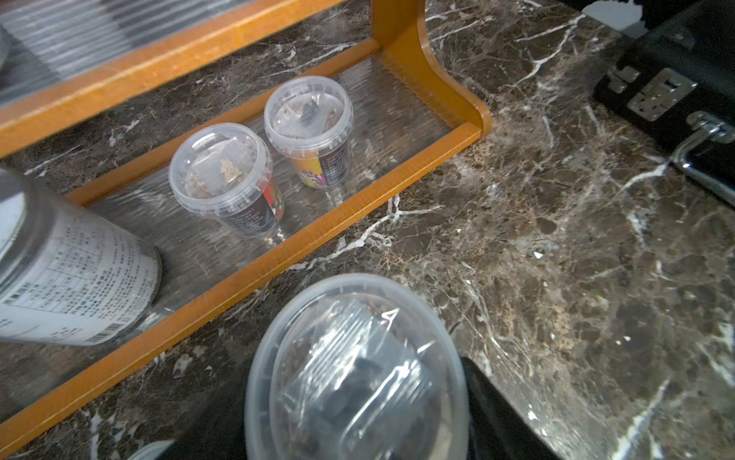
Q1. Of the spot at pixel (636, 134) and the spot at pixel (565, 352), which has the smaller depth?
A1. the spot at pixel (565, 352)

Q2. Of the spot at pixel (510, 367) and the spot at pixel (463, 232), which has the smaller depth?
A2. the spot at pixel (510, 367)

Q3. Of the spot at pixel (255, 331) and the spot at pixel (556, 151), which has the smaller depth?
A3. the spot at pixel (255, 331)

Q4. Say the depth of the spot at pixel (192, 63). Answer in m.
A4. 0.114 metres

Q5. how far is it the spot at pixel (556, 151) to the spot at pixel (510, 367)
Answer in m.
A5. 0.208 metres

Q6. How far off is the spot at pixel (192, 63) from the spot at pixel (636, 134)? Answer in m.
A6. 0.398 metres

